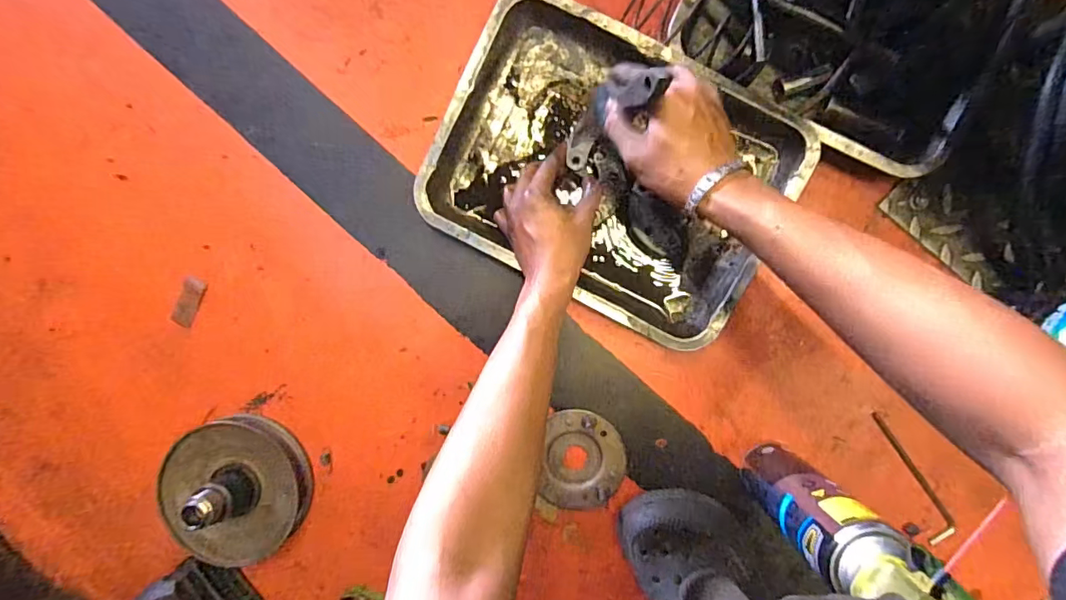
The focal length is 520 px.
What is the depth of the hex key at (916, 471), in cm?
55.1
